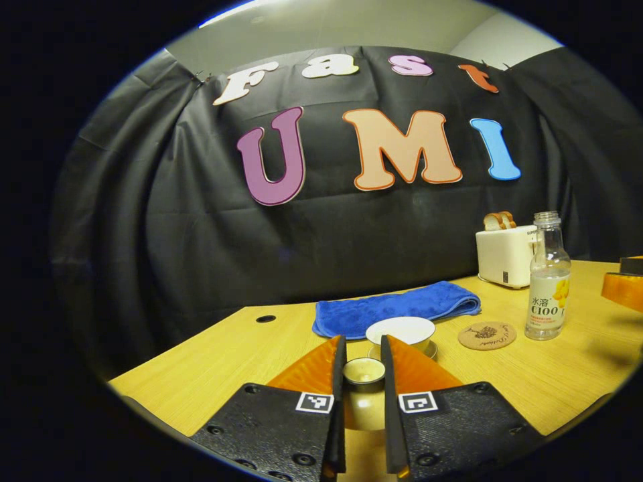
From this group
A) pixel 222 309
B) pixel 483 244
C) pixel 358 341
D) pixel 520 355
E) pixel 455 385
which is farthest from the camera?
pixel 222 309

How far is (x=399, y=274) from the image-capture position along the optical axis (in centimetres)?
58.3

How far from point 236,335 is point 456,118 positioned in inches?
39.30

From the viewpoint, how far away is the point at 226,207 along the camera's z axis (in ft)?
2.130

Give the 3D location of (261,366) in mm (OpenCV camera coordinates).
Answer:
(-101, 209, 262)

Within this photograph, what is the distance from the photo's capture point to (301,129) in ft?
1.995

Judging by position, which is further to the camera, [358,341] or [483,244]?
[483,244]

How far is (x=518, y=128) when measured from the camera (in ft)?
1.588

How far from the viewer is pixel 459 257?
0.548 metres

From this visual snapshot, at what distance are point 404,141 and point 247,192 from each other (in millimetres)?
520

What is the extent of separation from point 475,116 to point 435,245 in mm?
614

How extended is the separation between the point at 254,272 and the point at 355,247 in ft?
1.054

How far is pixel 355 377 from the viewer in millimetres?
94

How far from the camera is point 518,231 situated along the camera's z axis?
30.6cm

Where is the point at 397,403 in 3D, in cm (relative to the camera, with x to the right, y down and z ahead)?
(2.6, 7.5, 5.8)

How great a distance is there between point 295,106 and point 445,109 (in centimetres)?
53.8

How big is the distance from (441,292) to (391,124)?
581mm

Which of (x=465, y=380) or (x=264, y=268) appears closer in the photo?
(x=465, y=380)

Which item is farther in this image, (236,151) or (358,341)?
(236,151)

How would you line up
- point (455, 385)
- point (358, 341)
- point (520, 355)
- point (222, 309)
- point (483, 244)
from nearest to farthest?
1. point (455, 385)
2. point (520, 355)
3. point (358, 341)
4. point (483, 244)
5. point (222, 309)

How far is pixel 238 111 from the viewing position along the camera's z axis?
0.655 m

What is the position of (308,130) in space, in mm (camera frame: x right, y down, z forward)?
(-59, -401, 605)

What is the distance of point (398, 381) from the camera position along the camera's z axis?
7.8cm
